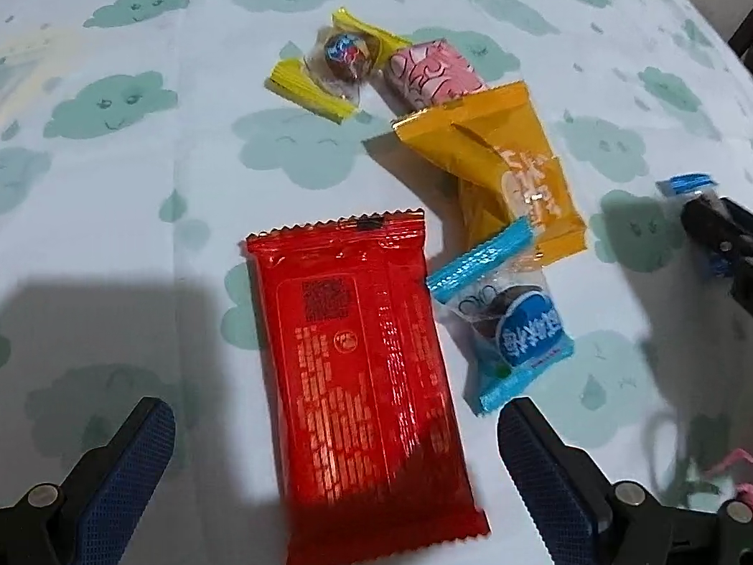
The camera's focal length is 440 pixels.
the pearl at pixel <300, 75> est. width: Not in the image
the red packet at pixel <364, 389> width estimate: 53 mm
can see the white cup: NO
